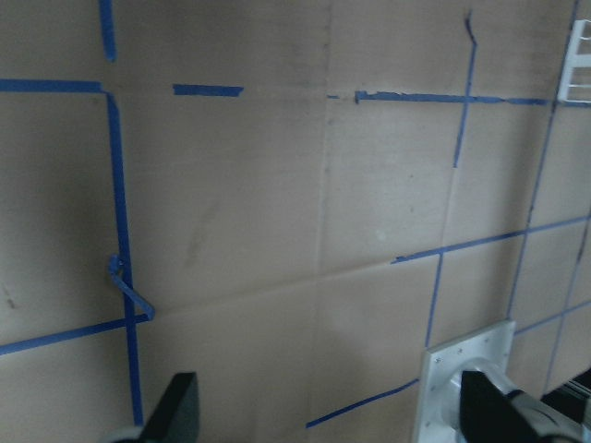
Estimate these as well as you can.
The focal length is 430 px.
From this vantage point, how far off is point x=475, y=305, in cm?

80 cm

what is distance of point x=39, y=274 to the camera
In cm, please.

40 cm

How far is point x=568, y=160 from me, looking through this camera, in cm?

83 cm

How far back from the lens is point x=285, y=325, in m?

0.57 m

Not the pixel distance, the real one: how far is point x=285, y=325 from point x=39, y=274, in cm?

30 cm

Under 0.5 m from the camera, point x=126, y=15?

yes

